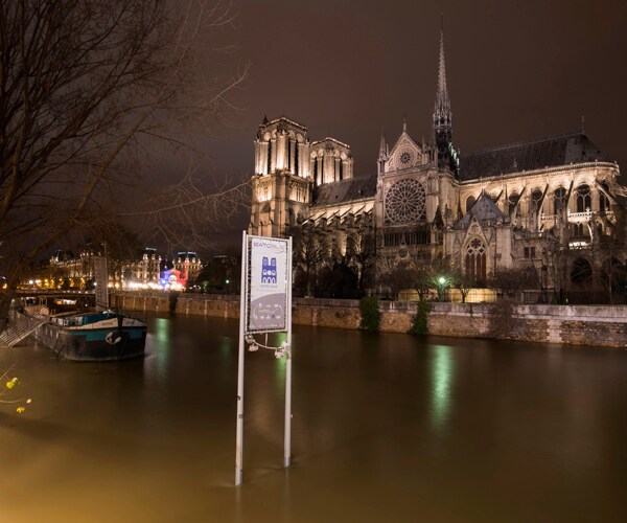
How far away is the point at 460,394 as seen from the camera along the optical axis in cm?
1402

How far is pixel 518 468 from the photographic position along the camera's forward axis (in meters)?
8.16

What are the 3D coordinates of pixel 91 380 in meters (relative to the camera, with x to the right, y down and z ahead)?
(-7.44, 3.97, 16.00)

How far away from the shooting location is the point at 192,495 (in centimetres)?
670

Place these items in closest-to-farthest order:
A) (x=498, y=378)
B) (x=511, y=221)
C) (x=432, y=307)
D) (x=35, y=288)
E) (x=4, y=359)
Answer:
(x=498, y=378), (x=4, y=359), (x=432, y=307), (x=511, y=221), (x=35, y=288)

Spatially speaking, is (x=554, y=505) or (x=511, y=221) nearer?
(x=554, y=505)

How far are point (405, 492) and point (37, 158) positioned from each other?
6437 millimetres

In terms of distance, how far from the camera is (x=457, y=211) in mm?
55281

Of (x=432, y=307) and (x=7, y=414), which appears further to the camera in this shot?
(x=432, y=307)

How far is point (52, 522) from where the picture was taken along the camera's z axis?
232 inches

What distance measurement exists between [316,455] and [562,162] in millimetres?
51850

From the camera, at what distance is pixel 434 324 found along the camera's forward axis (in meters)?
30.5

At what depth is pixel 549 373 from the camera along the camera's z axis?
56.6 feet

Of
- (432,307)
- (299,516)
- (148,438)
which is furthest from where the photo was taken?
(432,307)

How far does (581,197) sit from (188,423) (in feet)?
159

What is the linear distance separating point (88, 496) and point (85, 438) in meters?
3.07

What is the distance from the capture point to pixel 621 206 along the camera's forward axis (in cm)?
4078

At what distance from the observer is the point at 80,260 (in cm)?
510

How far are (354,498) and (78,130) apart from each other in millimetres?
5839

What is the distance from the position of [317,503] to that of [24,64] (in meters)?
6.02

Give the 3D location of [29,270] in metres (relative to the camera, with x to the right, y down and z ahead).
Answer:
(-2.59, 0.08, 4.36)

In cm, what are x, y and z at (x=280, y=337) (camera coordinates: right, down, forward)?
(-214, 492, 3100)

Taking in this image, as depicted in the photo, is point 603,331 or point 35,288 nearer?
point 603,331
